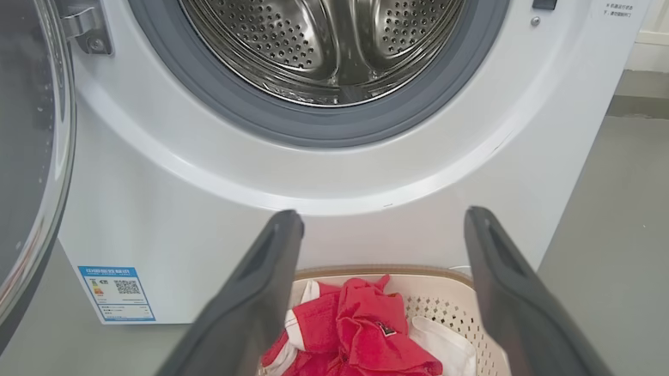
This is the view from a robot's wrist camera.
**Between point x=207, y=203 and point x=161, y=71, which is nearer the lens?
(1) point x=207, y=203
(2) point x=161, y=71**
2

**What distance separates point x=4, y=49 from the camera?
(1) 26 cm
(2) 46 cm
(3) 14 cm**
1

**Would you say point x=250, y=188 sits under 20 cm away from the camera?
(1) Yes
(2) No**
2

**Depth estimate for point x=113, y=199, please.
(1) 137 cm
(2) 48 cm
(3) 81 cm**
2

